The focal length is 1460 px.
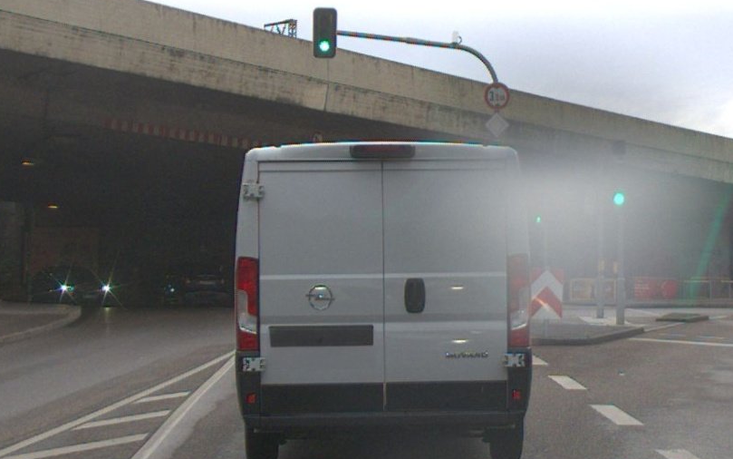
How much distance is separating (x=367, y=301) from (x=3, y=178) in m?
46.3

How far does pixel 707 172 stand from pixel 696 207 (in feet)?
16.0

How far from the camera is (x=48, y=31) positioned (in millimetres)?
33578

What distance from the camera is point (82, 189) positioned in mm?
58780

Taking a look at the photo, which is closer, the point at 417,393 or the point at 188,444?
the point at 417,393

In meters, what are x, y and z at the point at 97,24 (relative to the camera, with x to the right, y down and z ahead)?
(-6.28, -4.55, 34.69)

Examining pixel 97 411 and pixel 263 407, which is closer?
pixel 263 407

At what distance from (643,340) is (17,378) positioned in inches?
396

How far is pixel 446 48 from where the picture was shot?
32335mm

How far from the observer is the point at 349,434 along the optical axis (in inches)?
414

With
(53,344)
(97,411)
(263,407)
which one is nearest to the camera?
(263,407)

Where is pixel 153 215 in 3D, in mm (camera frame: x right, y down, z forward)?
(-10039, -618, 69919)

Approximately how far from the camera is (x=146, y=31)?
35.8 meters

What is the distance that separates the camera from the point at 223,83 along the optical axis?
3782 centimetres

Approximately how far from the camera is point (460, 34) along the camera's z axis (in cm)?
3191

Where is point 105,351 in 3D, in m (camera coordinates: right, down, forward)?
(-3.91, 1.76, 22.30)

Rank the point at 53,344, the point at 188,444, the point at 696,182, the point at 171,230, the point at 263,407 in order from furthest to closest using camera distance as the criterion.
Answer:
the point at 171,230 > the point at 696,182 > the point at 53,344 > the point at 188,444 > the point at 263,407

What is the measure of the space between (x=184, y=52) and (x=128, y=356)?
16.6 m

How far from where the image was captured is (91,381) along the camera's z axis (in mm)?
17369

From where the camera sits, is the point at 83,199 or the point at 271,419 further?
the point at 83,199

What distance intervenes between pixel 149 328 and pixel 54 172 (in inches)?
1108

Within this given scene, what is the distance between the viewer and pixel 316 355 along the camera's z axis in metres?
9.66

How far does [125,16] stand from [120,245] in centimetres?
3549
